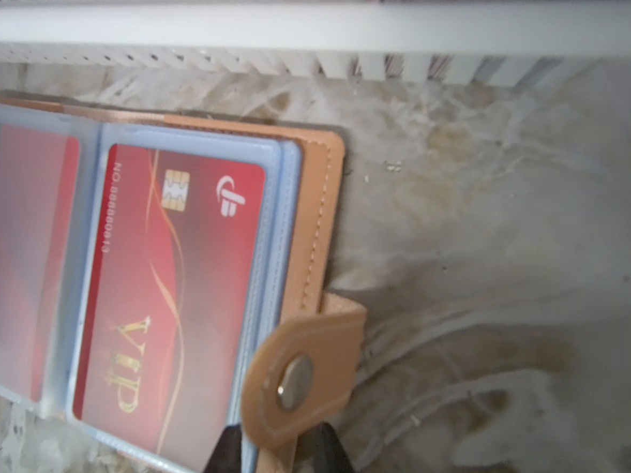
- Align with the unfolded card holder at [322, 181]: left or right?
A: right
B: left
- A
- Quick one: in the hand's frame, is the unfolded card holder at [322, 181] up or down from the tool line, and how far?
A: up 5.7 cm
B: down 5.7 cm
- A
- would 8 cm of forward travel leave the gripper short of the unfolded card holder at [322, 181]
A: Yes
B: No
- B
